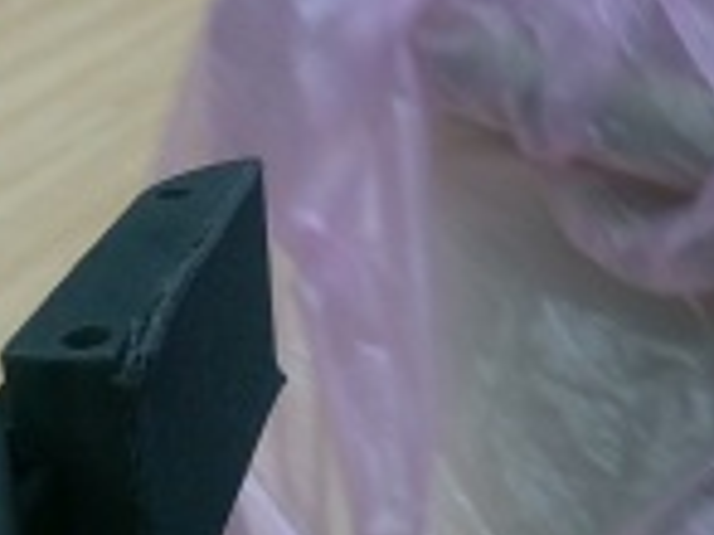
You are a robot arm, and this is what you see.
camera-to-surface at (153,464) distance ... 3.0 in
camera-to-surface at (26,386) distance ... 2.9 in
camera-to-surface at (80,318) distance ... 3.1 in
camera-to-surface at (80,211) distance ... 17.3 in
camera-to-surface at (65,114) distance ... 19.5 in
